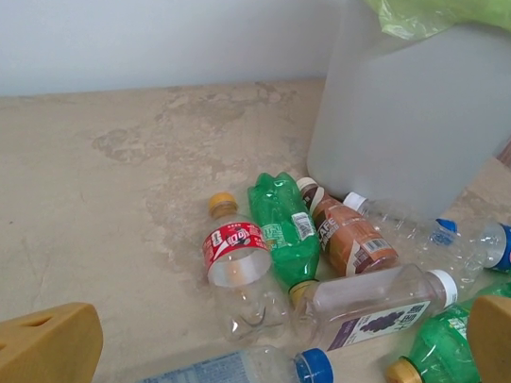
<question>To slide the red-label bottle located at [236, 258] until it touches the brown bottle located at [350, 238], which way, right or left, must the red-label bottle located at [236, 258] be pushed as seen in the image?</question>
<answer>right</answer>
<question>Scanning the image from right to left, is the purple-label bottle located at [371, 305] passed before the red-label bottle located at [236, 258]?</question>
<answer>yes</answer>
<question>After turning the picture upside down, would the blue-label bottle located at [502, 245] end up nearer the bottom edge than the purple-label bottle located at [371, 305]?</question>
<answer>yes</answer>
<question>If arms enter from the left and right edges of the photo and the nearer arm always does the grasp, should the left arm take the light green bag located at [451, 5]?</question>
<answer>no</answer>
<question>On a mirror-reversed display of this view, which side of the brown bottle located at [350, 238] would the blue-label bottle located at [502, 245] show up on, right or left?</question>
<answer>left</answer>
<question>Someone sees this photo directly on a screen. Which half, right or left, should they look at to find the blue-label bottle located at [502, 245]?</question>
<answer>right</answer>
